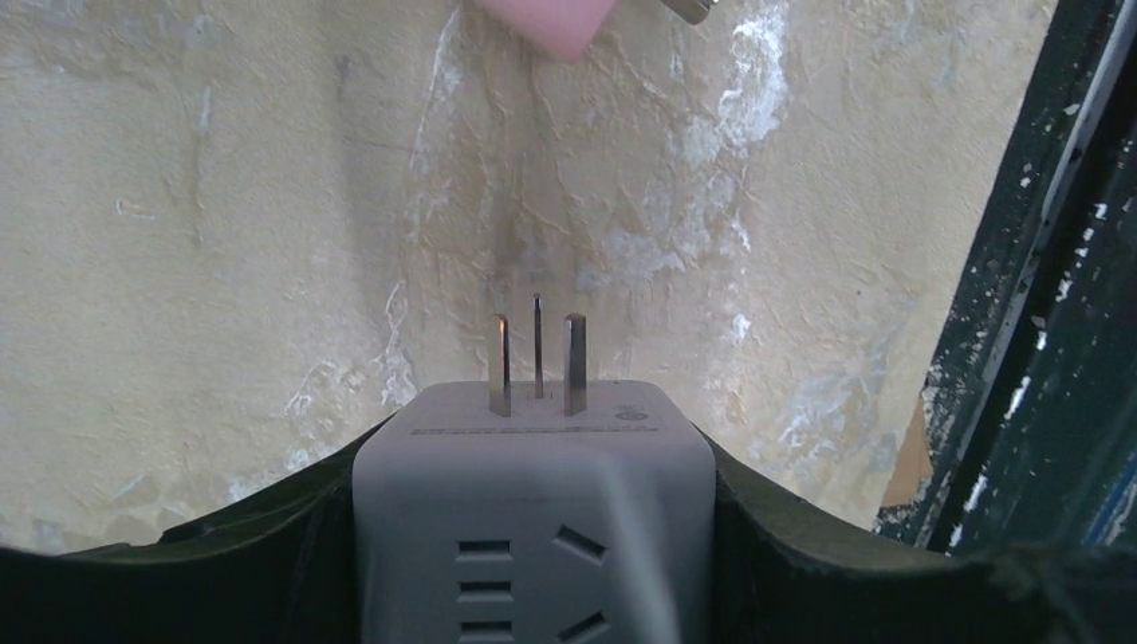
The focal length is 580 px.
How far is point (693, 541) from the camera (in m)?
0.09
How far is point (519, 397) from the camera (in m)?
0.12
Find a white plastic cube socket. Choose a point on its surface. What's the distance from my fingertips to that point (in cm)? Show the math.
Where the fingertips would meet: at (546, 422), depth: about 14.8 cm
White plastic cube socket: at (534, 513), depth: about 8.9 cm
Ahead = object depth - fingertip depth = 8.9 - 14.8 = -5.9 cm
Right of the fingertips: about 0.1 cm
Down from the fingertips: about 0.5 cm
Total distance = sqrt(ahead^2 + right^2 + down^2) = sqrt((-5.9)^2 + 0.1^2 + 0.5^2) = 5.9 cm
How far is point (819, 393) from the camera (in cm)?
20.2
